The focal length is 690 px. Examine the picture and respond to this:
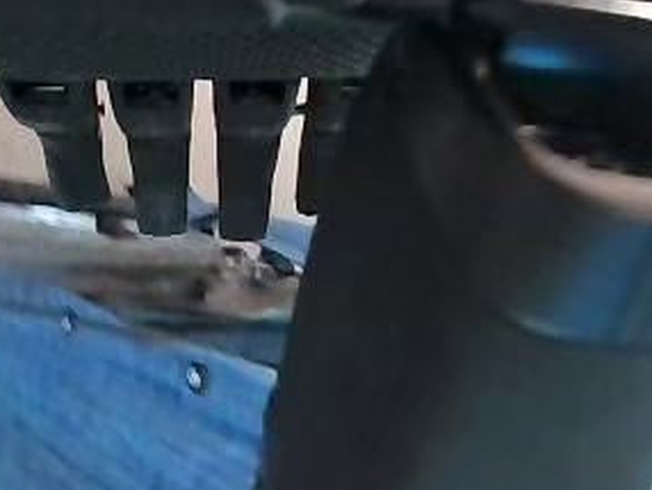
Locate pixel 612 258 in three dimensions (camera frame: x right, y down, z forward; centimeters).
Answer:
(1.8, 0.1, 4.8)

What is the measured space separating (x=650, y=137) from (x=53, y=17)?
0.048 metres

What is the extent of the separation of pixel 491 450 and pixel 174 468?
0.261 m

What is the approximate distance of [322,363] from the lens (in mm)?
63

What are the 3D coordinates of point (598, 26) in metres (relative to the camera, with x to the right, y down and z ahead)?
(0.018, -0.015, 0.052)

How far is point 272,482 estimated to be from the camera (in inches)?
2.75

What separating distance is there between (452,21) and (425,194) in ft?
0.043

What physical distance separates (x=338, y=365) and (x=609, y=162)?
2.6 centimetres

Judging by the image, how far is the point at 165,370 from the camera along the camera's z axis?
299mm

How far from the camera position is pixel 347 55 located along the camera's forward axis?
68 millimetres

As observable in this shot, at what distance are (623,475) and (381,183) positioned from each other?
0.030 metres

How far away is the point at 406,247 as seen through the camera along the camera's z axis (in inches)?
2.16

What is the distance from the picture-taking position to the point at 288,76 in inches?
2.99

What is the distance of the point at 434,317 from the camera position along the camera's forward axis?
0.174 feet

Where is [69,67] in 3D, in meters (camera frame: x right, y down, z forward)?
(-0.028, -0.020, 0.074)

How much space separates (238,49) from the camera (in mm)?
67

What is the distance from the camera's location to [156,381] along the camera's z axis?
0.303m
